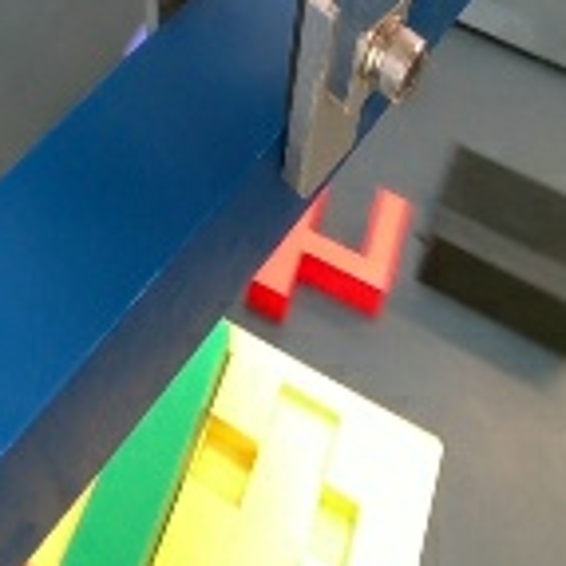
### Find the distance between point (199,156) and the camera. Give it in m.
0.146 meters

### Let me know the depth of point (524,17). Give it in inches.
23.7 inches

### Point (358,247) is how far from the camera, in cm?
50.4 centimeters

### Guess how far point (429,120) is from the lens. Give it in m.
0.566 meters

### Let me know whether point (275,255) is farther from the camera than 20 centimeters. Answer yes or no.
yes

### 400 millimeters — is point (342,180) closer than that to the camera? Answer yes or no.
no

